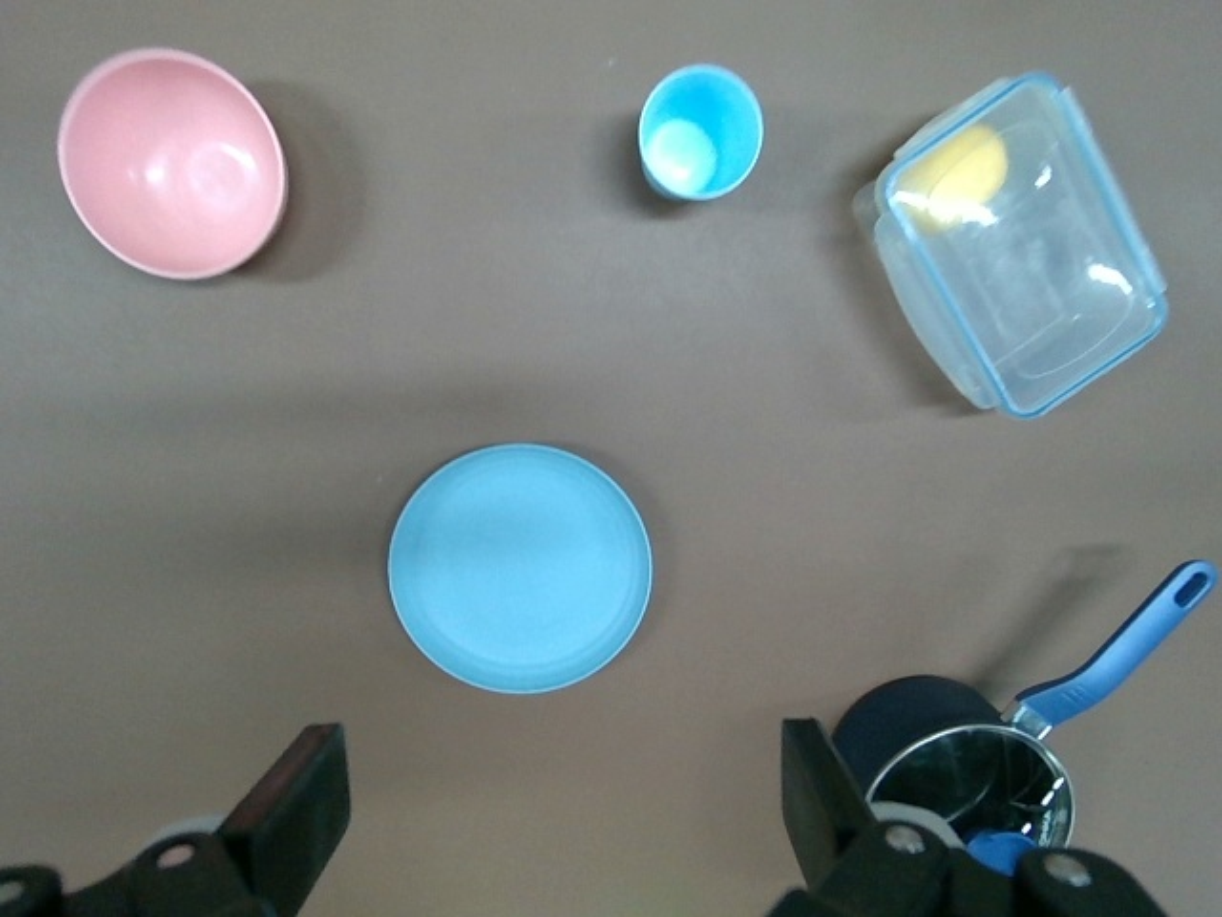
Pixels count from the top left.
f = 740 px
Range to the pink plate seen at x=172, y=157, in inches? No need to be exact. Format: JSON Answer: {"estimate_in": 20}
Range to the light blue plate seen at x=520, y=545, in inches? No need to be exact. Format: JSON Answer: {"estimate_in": 23}
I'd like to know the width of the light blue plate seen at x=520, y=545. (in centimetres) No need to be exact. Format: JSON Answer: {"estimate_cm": 20}
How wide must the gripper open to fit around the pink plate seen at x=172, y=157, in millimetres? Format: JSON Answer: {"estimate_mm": 136}
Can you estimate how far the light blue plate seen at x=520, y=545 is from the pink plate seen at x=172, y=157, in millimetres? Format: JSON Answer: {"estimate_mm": 363}
